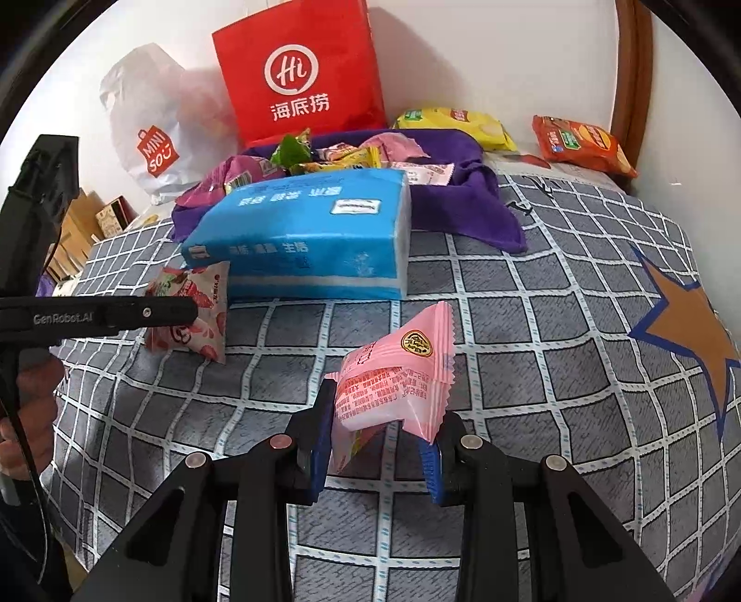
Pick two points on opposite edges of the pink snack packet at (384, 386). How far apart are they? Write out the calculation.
Actual size ~ 4.0 cm
Edge pixels: (336, 390), (454, 381)
Size in the image = sqrt((454 - 336)**2 + (390 - 381)**2) = 118 px
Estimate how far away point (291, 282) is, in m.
0.177
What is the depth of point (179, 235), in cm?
25.7
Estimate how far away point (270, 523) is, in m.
0.047
